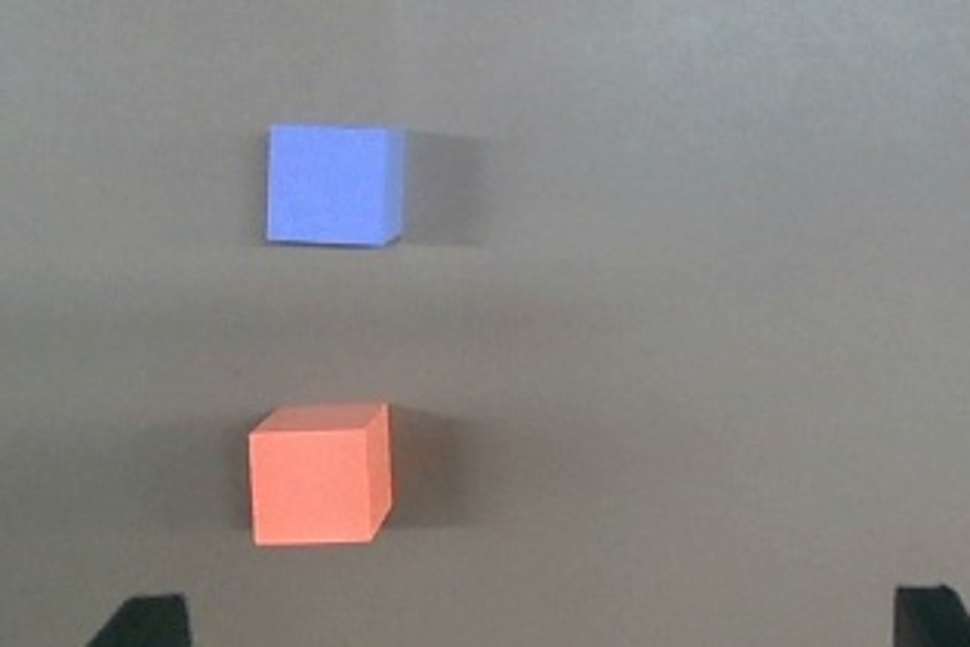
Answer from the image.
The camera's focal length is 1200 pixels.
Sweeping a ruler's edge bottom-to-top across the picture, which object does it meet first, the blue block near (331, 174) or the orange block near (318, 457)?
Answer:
the orange block
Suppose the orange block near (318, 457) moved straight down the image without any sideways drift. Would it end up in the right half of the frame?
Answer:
no
